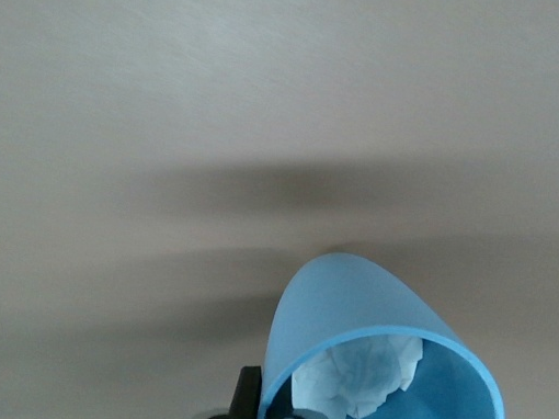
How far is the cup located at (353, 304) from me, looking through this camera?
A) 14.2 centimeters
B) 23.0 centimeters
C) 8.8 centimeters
A
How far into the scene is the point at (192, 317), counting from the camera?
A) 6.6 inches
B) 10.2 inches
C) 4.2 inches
B
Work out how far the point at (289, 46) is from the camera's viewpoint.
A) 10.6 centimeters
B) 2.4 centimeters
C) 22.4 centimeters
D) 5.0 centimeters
C
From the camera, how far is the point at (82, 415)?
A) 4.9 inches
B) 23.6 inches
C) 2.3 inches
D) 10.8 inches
D
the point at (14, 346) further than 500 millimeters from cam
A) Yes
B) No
B
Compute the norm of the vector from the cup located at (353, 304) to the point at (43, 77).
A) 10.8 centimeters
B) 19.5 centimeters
B
